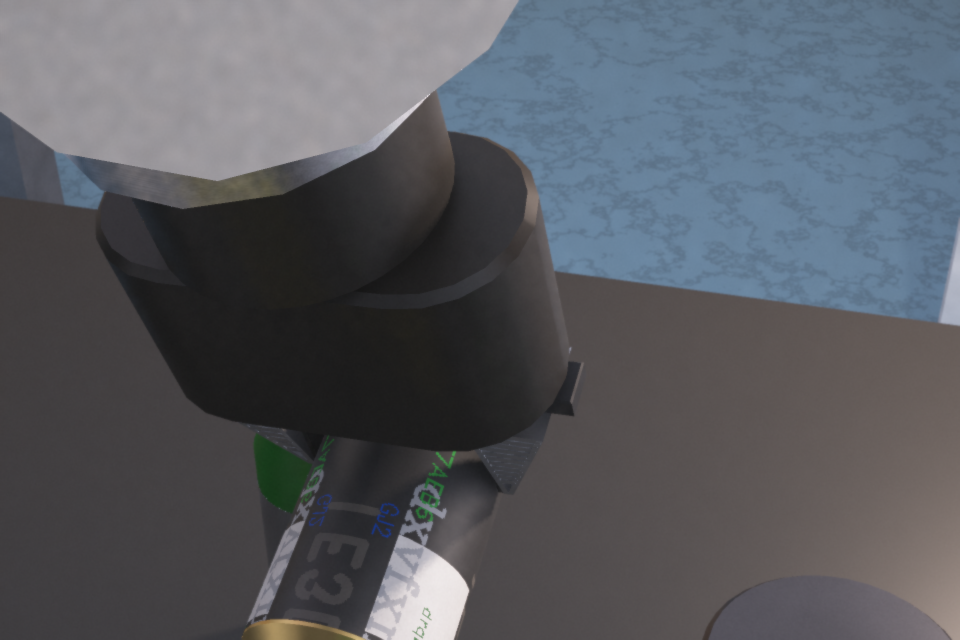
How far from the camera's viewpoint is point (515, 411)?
321 mm

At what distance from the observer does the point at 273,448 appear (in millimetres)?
491

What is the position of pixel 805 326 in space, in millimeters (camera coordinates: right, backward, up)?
(177, -758, -4)

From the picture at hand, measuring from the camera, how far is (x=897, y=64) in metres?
3.01

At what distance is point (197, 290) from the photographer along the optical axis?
0.29m

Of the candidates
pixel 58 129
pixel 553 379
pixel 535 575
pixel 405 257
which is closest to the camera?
pixel 58 129

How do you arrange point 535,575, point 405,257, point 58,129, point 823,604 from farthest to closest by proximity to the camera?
point 535,575 > point 823,604 > point 405,257 > point 58,129

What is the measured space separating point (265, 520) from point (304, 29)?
0.34m

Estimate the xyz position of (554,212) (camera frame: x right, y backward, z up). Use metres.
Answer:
(0.133, -2.480, 0.192)

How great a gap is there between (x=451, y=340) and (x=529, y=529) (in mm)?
342

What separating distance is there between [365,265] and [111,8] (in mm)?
105

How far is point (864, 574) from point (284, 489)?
10.32 inches

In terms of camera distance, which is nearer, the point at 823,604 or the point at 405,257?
the point at 405,257

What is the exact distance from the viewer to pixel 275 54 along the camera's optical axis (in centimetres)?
20.1

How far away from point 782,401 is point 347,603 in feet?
1.33

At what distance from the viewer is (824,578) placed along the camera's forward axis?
42.6 centimetres

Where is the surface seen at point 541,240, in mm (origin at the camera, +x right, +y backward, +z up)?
(13, -303, 17)

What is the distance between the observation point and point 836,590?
1.385 feet

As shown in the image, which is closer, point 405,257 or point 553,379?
point 405,257

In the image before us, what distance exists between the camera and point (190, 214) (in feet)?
0.88

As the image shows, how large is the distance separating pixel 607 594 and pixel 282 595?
26.8 cm

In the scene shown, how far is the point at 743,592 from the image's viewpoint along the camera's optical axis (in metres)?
0.42
